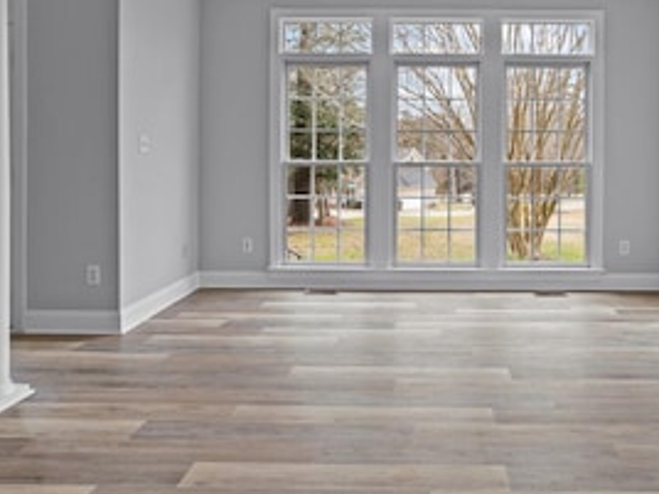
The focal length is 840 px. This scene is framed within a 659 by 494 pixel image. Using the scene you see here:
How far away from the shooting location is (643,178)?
675cm

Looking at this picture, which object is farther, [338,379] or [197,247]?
[197,247]

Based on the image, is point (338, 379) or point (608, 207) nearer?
point (338, 379)

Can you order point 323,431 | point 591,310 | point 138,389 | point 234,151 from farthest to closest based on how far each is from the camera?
point 234,151 > point 591,310 > point 138,389 > point 323,431

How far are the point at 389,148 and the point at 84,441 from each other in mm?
4057

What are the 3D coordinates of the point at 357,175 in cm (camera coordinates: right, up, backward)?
(26, 62, -717)

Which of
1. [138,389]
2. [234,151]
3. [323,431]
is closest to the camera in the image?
[323,431]

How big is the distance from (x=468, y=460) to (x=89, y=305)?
10.6ft

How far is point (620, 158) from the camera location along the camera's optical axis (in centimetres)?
675

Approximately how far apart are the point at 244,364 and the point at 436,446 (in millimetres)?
1610

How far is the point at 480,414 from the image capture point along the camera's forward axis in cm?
378

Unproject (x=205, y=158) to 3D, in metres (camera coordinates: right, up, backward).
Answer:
(-1.02, 0.76, -7.17)

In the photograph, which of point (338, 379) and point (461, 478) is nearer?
point (461, 478)

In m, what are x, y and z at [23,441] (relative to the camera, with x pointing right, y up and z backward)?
(-1.21, -0.76, -3.66)

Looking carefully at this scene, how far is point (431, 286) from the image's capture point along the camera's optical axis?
279 inches

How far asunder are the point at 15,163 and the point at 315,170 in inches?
97.7

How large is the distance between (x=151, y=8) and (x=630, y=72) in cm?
384

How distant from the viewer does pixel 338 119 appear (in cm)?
714

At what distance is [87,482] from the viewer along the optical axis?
3189 mm

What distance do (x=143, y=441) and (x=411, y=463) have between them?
1.11 meters

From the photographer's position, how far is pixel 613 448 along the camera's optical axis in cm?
330

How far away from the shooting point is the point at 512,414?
3.76 meters

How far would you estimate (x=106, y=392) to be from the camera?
4324 mm
